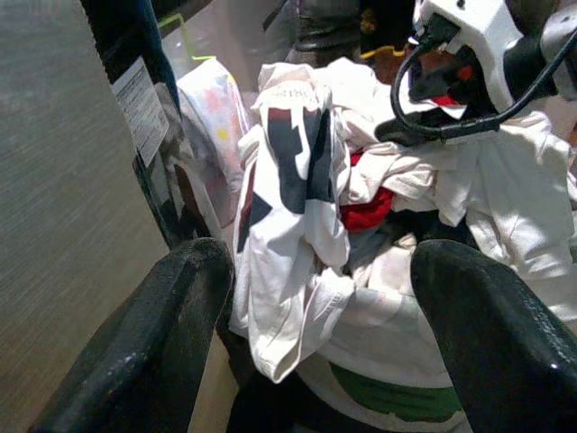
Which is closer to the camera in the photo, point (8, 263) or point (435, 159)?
point (8, 263)

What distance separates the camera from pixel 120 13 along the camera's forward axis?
232 millimetres

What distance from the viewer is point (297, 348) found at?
333mm

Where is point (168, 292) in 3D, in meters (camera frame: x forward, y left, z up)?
(0.069, 0.023, -0.014)

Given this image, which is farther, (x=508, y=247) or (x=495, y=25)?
(x=508, y=247)

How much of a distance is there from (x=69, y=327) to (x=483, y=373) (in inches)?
7.17

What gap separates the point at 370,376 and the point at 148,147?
13.21 inches

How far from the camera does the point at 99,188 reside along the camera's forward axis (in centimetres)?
20.1

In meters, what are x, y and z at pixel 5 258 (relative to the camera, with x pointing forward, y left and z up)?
(0.149, 0.117, -0.017)

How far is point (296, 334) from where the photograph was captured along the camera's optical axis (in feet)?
1.09

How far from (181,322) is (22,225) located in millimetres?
131

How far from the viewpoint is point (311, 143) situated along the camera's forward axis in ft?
1.02

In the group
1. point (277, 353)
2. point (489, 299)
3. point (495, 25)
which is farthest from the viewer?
point (277, 353)

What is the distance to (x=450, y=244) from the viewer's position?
0.305ft

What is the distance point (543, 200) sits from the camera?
33.7 cm

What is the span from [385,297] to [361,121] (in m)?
0.18

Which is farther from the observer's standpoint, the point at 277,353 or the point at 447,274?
the point at 277,353

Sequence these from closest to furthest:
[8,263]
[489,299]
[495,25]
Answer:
[489,299], [8,263], [495,25]

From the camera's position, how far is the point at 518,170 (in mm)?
339

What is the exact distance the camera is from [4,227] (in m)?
0.15

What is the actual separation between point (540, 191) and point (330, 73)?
0.29m

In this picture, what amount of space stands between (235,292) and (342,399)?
0.28 metres

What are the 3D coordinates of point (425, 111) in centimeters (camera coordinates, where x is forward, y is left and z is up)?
(32.6, -12.1, 9.6)
